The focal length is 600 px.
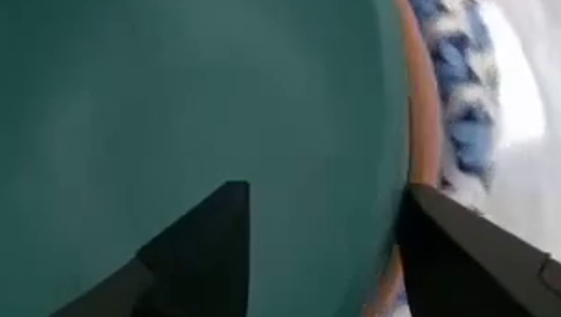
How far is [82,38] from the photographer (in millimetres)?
173

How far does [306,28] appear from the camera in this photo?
15.0cm

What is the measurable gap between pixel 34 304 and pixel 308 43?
0.333 feet

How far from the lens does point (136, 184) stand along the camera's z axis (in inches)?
6.85

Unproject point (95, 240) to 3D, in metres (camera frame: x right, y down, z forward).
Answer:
(-0.054, 0.023, 0.173)

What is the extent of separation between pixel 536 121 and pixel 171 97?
162 millimetres

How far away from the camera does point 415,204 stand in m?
0.095

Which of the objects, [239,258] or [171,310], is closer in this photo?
[171,310]

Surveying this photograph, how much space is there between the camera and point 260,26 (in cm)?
15.9

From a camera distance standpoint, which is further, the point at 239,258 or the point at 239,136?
the point at 239,136

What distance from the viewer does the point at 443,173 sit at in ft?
0.688

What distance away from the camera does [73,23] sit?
0.561 feet

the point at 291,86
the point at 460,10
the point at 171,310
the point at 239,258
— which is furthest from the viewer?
the point at 460,10

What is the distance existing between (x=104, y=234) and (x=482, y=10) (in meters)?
0.188

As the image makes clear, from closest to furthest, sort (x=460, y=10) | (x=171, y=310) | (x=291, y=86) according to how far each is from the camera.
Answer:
(x=171, y=310) → (x=291, y=86) → (x=460, y=10)

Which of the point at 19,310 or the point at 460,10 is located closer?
the point at 19,310

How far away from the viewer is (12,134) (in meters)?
0.174

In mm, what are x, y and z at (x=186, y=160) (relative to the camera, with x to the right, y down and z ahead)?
(-27, 0, 171)

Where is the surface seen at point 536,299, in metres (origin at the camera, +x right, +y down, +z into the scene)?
(0.027, 0.015, 0.066)

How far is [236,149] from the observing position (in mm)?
166

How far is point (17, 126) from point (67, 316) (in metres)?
0.128

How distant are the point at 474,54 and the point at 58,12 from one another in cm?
14.3
